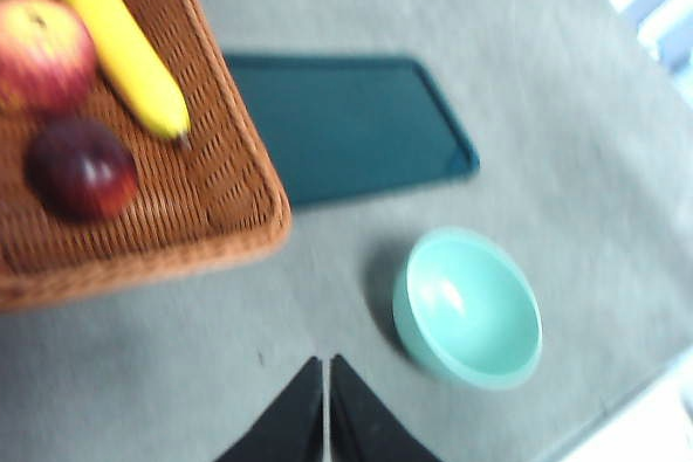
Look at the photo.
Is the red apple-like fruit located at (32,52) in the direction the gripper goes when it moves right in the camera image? No.
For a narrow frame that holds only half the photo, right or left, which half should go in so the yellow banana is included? Left.
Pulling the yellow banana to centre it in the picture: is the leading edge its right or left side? Right.
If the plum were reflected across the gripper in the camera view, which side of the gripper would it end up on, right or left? Right.
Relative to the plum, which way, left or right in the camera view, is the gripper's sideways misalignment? Right.
